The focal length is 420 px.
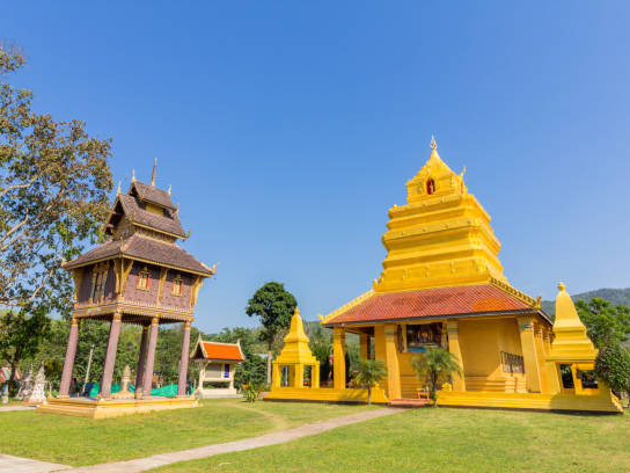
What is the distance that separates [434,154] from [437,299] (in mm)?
13503

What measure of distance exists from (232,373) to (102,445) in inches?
1219

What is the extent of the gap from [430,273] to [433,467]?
17736 mm

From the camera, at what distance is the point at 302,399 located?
22136 mm

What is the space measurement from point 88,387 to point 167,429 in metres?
18.7

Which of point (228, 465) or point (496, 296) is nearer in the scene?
point (228, 465)

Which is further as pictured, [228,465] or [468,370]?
[468,370]

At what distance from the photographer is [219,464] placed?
8348 mm

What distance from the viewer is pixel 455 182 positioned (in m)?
28.0

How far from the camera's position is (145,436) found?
1257 centimetres

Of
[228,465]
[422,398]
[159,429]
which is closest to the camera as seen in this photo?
[228,465]

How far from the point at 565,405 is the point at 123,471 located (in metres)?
15.3

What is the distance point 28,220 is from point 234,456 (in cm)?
2696

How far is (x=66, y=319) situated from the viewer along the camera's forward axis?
3064 cm

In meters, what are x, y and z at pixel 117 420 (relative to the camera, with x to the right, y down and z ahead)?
(-7.59, 7.06, 16.04)

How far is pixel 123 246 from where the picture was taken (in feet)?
64.2

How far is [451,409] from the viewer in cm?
1683

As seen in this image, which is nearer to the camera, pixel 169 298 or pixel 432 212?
pixel 169 298

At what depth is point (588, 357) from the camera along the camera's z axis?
16.3 metres

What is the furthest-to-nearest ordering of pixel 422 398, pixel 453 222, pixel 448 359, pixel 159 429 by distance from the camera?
pixel 453 222 > pixel 422 398 > pixel 448 359 > pixel 159 429

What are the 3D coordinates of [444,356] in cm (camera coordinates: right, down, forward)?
(547, 508, 1773)

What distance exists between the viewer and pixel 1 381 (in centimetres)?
3092

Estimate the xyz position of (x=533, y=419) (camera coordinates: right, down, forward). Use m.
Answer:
(7.32, 6.12, 14.07)
